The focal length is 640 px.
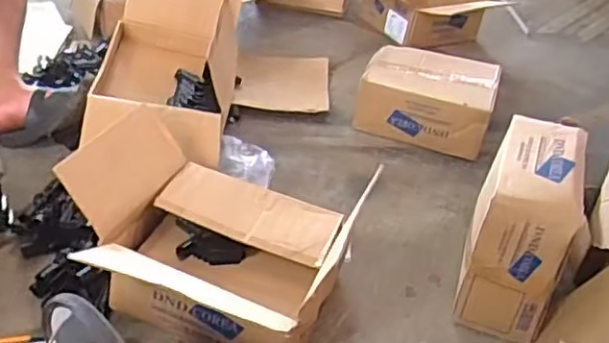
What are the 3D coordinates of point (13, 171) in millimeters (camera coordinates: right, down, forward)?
(-619, 0, 1358)

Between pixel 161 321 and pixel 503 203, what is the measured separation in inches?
22.99

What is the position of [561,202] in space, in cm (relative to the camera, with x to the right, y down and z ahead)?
(40.6, 4.9, 102.1)

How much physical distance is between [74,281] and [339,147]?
0.777 metres

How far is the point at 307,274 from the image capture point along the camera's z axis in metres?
1.046

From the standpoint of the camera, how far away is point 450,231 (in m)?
1.405

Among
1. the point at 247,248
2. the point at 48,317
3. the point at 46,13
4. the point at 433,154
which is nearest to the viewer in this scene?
the point at 48,317

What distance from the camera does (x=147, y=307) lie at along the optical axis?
1011 mm

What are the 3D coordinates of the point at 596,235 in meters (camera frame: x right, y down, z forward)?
(0.610, 0.135, 1.343)

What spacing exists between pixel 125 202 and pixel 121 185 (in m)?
0.028

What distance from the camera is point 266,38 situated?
2106mm

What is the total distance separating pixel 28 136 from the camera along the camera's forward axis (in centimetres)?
143.9

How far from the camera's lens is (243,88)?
1756 mm

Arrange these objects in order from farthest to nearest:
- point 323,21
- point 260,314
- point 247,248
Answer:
point 323,21 → point 247,248 → point 260,314

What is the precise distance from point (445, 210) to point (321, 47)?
85.0cm

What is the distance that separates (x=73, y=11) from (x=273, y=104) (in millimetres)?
814

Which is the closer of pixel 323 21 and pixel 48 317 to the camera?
pixel 48 317

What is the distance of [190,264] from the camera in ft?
3.513

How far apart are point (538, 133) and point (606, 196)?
0.351 metres

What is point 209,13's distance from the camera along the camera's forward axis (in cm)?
156.6

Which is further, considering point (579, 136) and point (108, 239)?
point (579, 136)

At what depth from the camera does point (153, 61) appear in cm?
156.9
